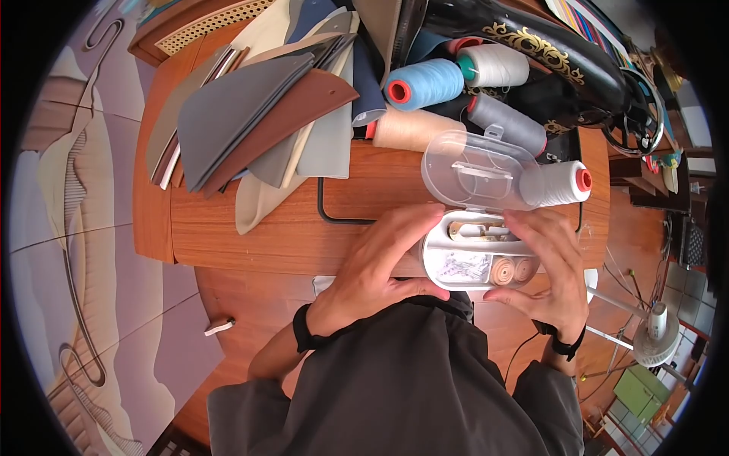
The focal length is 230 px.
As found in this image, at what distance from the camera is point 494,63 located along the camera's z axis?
192mm

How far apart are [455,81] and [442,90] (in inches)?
1.27

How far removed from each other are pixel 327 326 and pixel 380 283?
98 millimetres

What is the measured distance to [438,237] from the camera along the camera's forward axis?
0.671ft

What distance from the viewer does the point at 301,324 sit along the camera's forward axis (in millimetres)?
264

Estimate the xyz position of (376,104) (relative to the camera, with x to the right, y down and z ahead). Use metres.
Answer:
(0.008, -0.120, 0.184)

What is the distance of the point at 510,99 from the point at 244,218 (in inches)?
15.84

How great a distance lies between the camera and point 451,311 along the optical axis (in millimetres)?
447

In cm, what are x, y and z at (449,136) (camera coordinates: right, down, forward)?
(8.8, -10.9, 22.0)

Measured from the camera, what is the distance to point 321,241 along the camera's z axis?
0.274 m

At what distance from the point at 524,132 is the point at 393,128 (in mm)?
165

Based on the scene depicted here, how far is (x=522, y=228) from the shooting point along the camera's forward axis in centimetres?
16.5

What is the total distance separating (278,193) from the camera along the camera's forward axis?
9.41 inches

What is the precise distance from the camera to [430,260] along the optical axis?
198mm

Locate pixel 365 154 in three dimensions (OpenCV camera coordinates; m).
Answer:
(-0.002, -0.101, 0.267)

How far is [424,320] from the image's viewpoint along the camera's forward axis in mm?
375

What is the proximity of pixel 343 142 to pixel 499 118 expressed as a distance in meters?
0.188

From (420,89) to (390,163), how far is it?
0.340 ft
